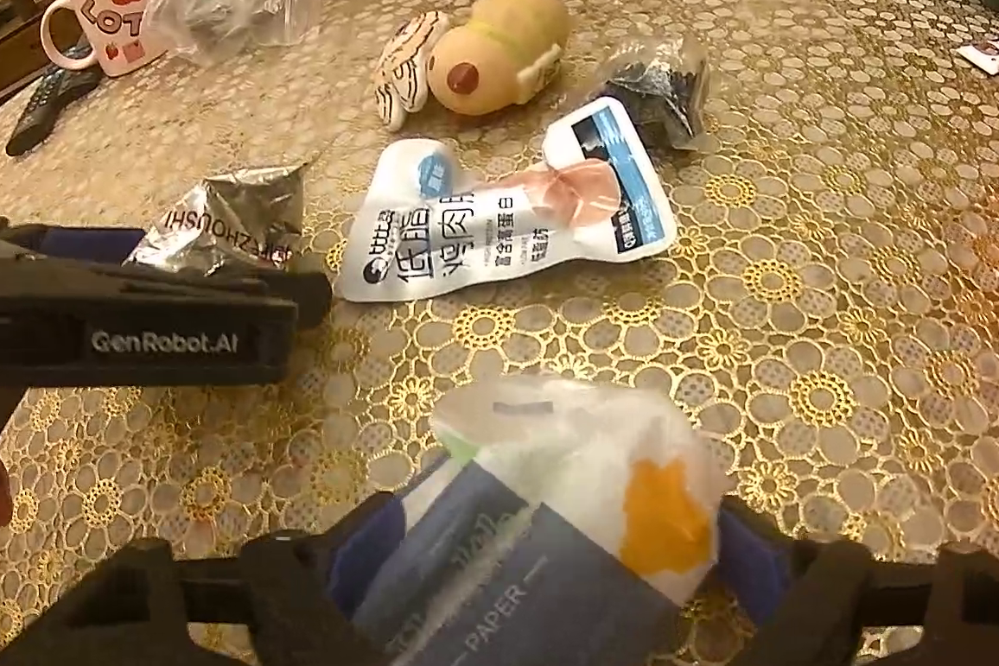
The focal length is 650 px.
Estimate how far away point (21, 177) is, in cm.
33.3
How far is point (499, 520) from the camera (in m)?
0.109
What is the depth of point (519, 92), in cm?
26.1
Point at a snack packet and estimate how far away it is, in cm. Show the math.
Pixel: (426, 235)
Edge pixels: (350, 234), (654, 172)
Apparent span = √((654 − 350)² + (234 − 172)²) = 310 px
Real span ≈ 11.1 cm
Distance = focal length × real span ÷ apparent span = 650 × 11.1 ÷ 310 = 23.3 cm
